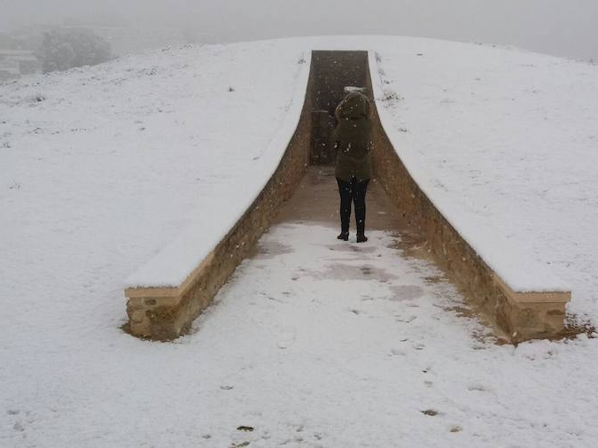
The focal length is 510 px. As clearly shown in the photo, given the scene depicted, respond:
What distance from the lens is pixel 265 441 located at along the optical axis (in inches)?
105

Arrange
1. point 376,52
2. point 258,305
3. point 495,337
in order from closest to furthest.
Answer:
point 495,337
point 258,305
point 376,52

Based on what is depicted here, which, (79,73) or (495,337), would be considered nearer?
(495,337)

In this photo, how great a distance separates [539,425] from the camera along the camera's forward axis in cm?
270

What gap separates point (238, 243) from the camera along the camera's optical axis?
5389 mm

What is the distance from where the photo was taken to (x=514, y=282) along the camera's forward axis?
3.50 metres

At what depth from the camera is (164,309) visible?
3.69 m

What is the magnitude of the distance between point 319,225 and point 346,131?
1.74 metres

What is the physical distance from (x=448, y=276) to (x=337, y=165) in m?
2.07

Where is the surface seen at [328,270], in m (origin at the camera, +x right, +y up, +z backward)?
(0.30, -0.48, -5.25)

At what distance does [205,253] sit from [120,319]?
2.62ft

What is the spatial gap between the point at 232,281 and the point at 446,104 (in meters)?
9.41

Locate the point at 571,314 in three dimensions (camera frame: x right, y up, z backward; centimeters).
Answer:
(209, -70, -376)

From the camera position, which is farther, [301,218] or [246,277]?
[301,218]

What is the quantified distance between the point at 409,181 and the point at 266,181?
2.09 m

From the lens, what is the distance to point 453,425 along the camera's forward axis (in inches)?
107

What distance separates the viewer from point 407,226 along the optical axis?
7317 millimetres

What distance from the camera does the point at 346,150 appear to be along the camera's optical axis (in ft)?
20.3

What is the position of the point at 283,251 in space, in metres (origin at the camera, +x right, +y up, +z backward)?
(-0.17, -0.32, -5.94)

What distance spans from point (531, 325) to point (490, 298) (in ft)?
1.62

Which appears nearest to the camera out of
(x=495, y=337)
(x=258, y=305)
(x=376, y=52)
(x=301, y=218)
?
(x=495, y=337)

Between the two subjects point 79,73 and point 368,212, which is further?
point 79,73

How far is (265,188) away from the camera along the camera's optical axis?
691 centimetres
